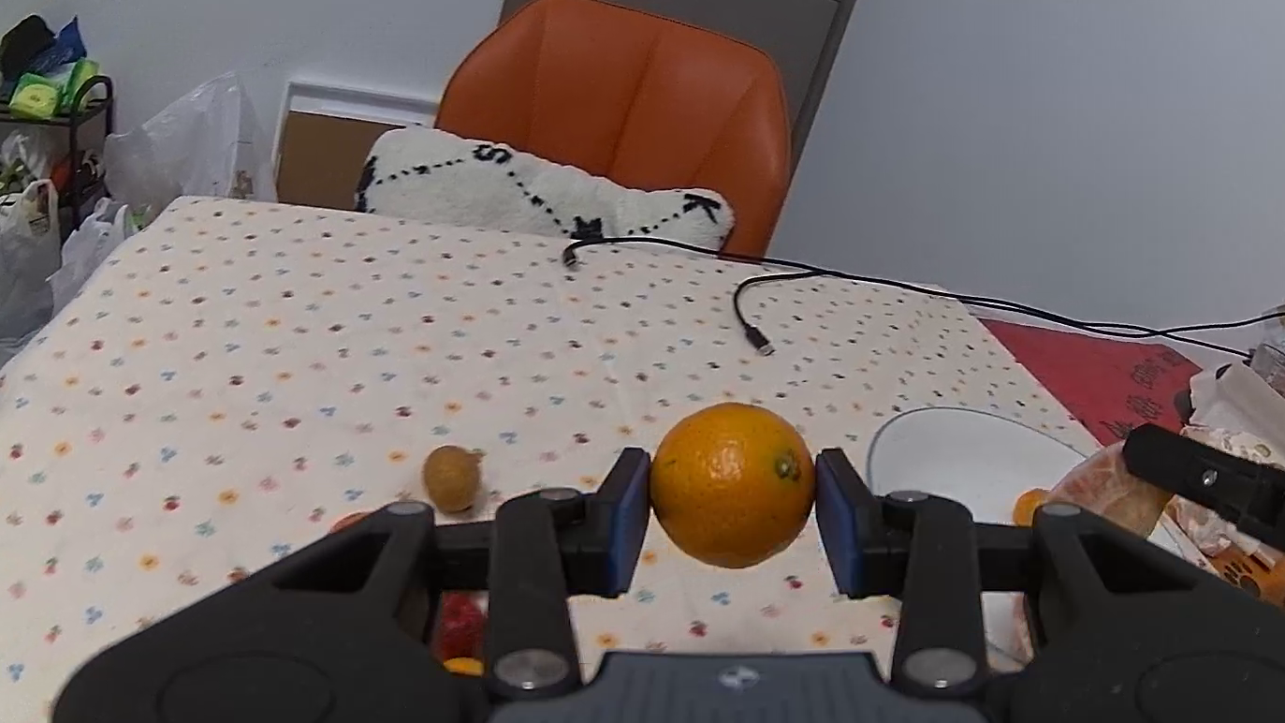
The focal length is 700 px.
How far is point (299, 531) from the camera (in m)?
0.218
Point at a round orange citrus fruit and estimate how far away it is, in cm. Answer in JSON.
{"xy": [732, 485], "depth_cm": 13.7}
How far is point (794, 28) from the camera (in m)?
1.748
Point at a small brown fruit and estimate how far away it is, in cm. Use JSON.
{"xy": [451, 478], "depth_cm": 25.2}
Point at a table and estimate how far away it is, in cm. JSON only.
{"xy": [276, 349], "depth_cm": 30.0}
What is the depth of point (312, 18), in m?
1.298
